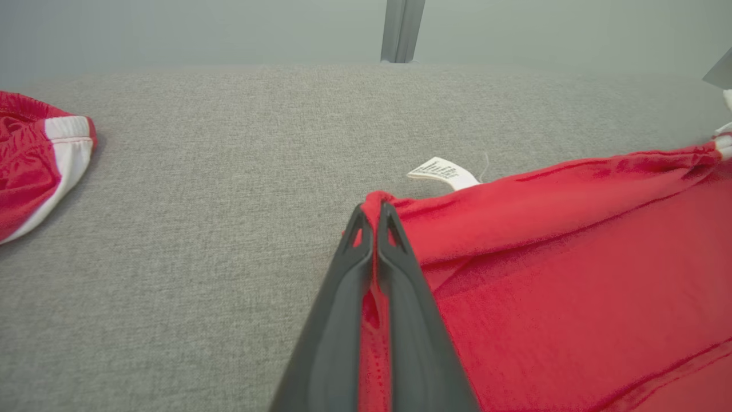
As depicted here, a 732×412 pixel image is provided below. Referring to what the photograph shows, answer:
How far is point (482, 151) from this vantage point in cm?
20.8

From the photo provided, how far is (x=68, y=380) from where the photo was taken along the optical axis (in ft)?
0.339

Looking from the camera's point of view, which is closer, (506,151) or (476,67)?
(506,151)

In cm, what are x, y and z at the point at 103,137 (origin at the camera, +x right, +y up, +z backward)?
(-18.7, 4.2, -19.2)

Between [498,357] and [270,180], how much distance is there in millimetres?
152

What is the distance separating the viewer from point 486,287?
0.457 feet

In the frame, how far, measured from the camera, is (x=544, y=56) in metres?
0.661

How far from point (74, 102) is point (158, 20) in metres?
0.370

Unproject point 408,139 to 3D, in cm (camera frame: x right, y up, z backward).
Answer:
(3.2, 4.4, -21.1)

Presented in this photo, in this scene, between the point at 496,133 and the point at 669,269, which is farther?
the point at 496,133

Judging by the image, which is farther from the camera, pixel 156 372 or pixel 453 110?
pixel 453 110

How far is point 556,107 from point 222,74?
326 millimetres

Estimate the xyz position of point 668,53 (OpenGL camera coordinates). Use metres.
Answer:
(0.820, 0.389, -0.711)

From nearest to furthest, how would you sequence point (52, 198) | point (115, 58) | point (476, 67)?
point (52, 198) → point (476, 67) → point (115, 58)

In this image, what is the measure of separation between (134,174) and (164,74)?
14.7 centimetres

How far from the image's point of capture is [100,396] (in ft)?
0.334

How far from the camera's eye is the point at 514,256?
0.151 m

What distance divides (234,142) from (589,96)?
0.355m

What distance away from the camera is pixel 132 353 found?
0.112 meters

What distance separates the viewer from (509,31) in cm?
60.3

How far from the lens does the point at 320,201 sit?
0.548 ft

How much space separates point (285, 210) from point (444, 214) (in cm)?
8.9

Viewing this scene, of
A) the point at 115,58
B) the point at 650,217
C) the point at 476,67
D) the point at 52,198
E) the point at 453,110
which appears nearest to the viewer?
the point at 52,198
